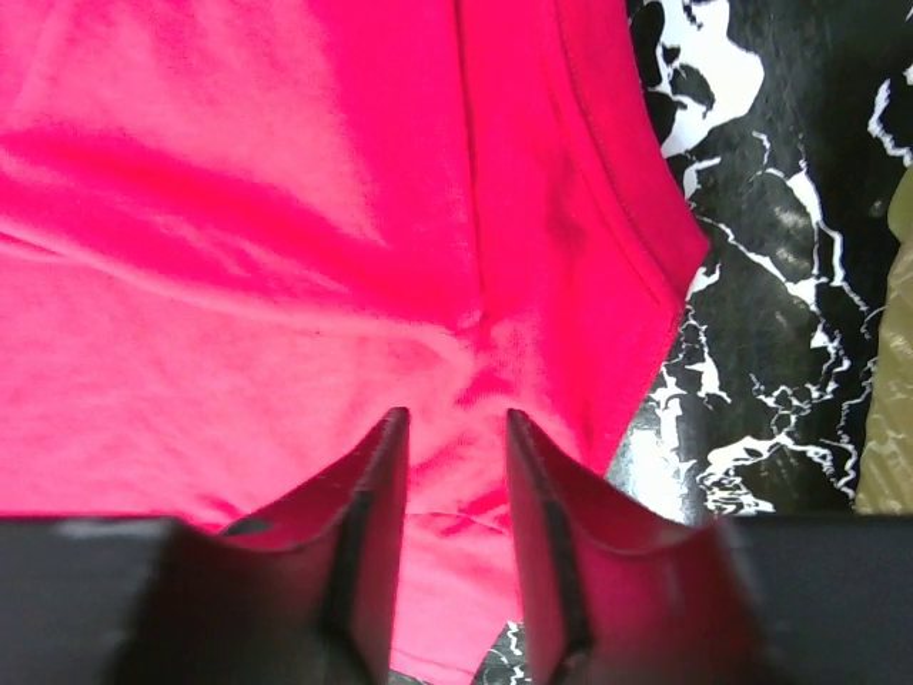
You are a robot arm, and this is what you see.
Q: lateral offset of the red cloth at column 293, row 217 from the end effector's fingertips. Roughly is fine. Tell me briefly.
I'd say 5 cm to the left.
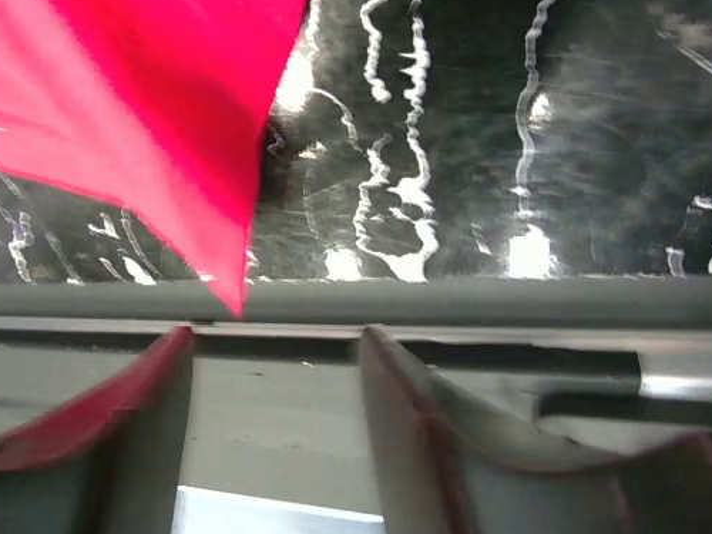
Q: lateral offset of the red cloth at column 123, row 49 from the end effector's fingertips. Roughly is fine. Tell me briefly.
I'd say 4 cm to the left.
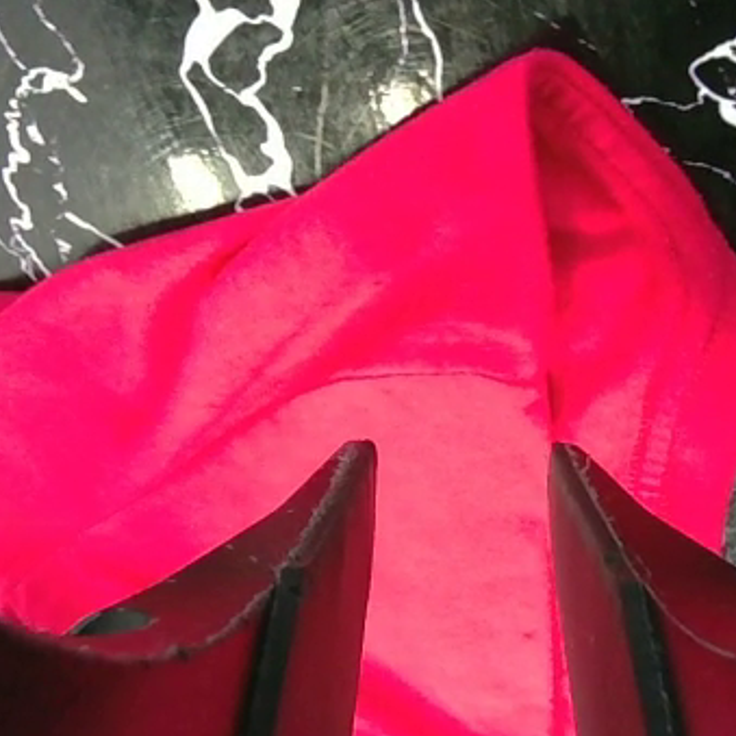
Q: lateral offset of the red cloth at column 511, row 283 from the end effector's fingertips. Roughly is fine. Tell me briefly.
I'd say 1 cm to the right.
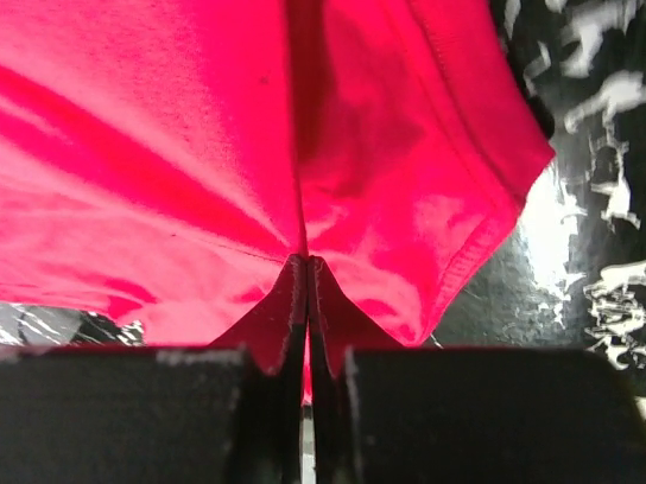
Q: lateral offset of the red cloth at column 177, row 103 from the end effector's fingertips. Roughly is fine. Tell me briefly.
I'd say 4 cm to the left.
